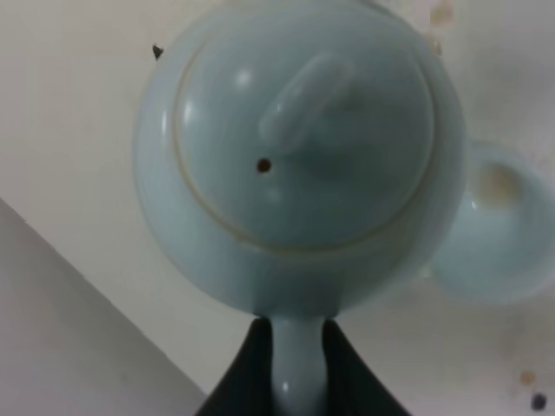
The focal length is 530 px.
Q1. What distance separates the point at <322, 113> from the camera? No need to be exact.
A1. 19 centimeters.

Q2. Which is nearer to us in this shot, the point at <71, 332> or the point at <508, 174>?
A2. The point at <508, 174>.

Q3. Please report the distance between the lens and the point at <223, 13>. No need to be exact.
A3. 22 centimeters.

